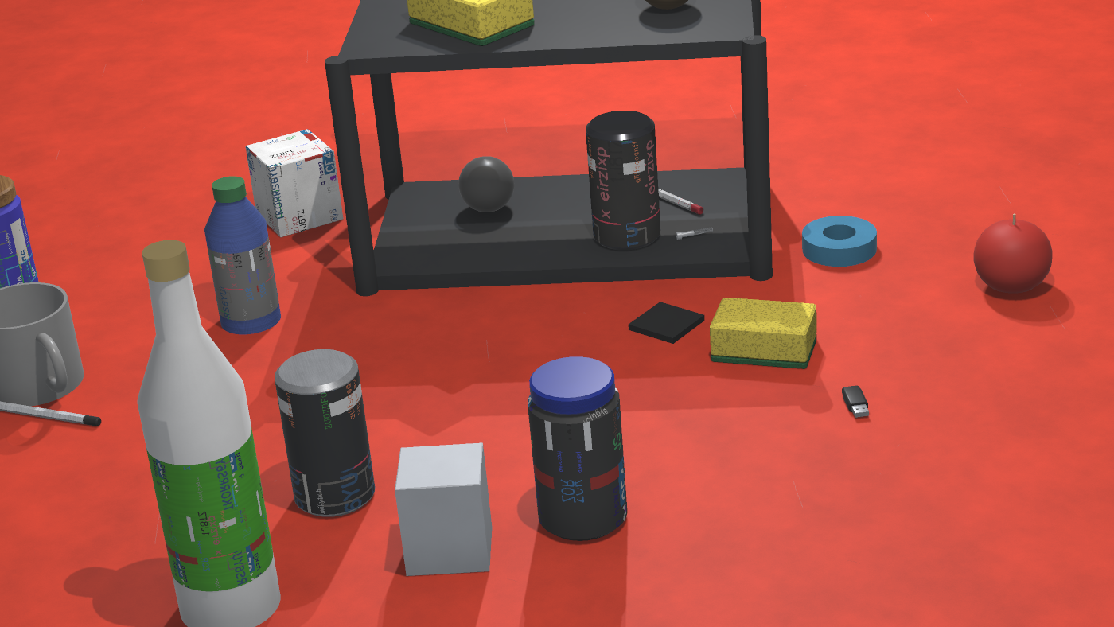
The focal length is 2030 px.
Q1. Estimate how far from the lens the mug seen at (38, 345) is. (in feet)
A1. roughly 5.9 feet

Q2. Camera-to-jar seen at (577, 448) range? (in feet)
A2. roughly 5.0 feet

Q3. Quick one: depth of the bottle seen at (203, 460)? (in feet)
A3. roughly 4.7 feet

Q4. i need the depth for the point at (215, 261)
(in feet)
A4. roughly 6.2 feet

Q5. What is the depth value of the point at (629, 523)? (in feet)
A5. roughly 5.2 feet

